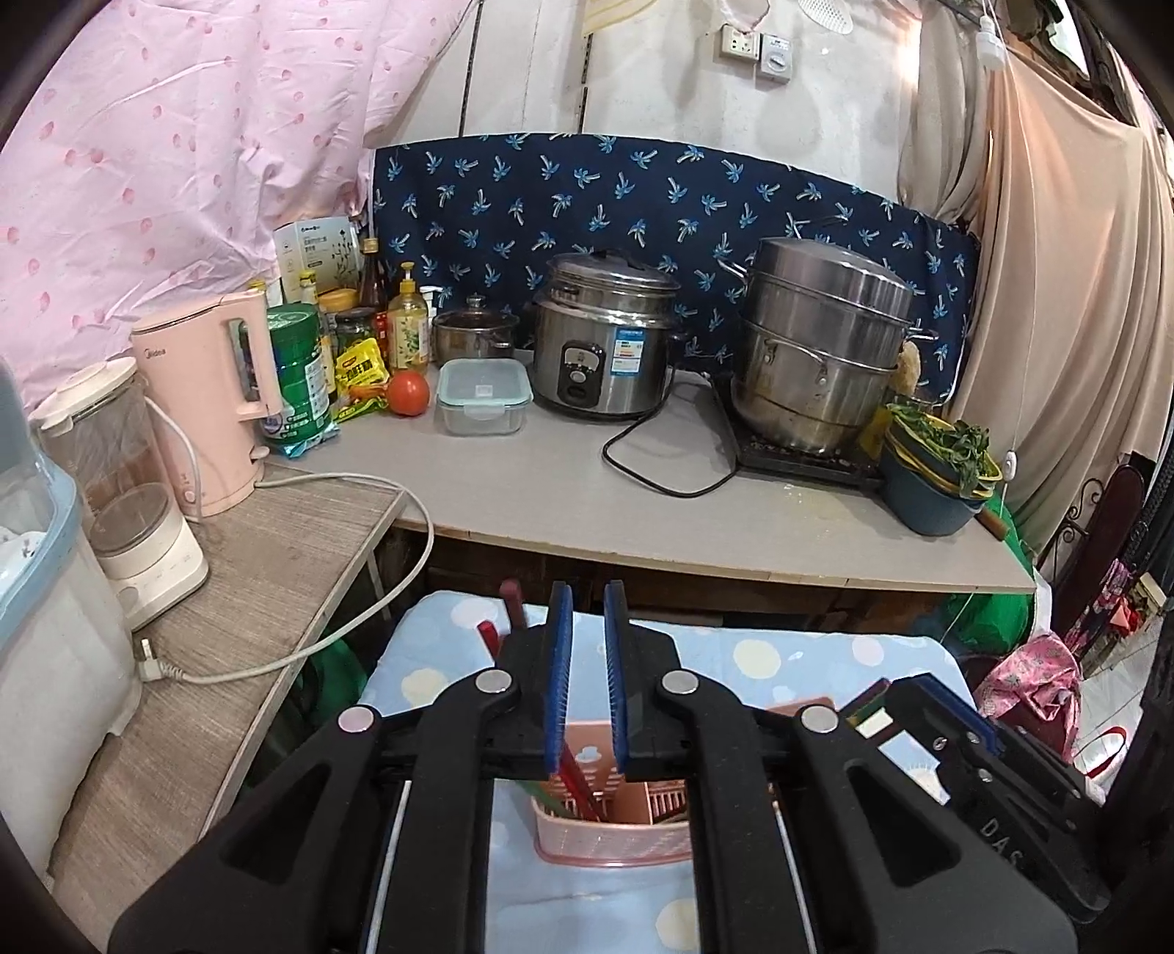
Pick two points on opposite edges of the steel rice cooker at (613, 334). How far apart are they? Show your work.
True span ≈ 24.9 cm
Edge pixels: (536, 331), (682, 337)
Apparent span = √((682 - 536)² + (337 - 331)²) = 146 px
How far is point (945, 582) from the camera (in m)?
0.501
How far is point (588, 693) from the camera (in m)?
0.384
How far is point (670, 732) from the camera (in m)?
0.070
